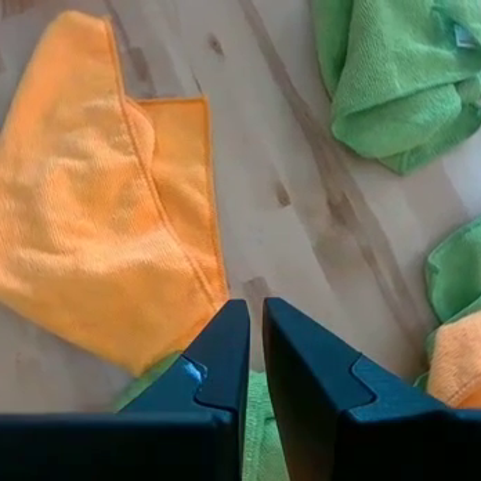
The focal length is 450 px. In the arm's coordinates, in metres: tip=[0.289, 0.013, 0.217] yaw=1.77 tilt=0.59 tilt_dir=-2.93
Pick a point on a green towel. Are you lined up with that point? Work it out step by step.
Green towel: pixel (404, 49)
Where the gripper would land: (237, 344)
Error right in the image: about 0.127 m
Error up in the image: about 0.219 m
Image right, in the arm's axes = (cos(yaw), sin(yaw)) = (cos(1.77), sin(1.77)) = (-0.198, 0.980)
Image up, in the arm's axes = (-sin(yaw), cos(yaw)) = (-0.980, -0.198)
Move = error right * image right + error up * image up = 0.127 * (-0.198, 0.980) + 0.219 * (-0.980, -0.198) = (-0.240, 0.081) m
Target = tip + move = (0.289, 0.013) + (-0.240, 0.081) = (0.049, 0.094) m
Length of the move = sqrt((-0.240)^2 + 0.081^2) = 0.253 m
Lined up (within 0.02 m)? 0.253 >= 0.02, so no
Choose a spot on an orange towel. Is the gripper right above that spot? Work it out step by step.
Orange towel: pixel (93, 253)
Where the gripper would land: (237, 344)
Error right in the image: about -0.100 m
Error up in the image: about 0.059 m
Image right, in the arm's axes = (cos(yaw), sin(yaw)) = (cos(1.77), sin(1.77)) = (-0.198, 0.980)
Image up, in the arm's axes = (-sin(yaw), cos(yaw)) = (-0.980, -0.198)
Move = error right * image right + error up * image up = -0.100 * (-0.198, 0.980) + 0.059 * (-0.980, -0.198) = (-0.038, -0.110) m
Target = tip + move = (0.289, 0.013) + (-0.038, -0.110) = (0.251, -0.097) m
Length of the move = sqrt((-0.038)^2 + (-0.110)^2) = 0.116 m
Lined up (within 0.02 m)? 0.116 >= 0.02, so no
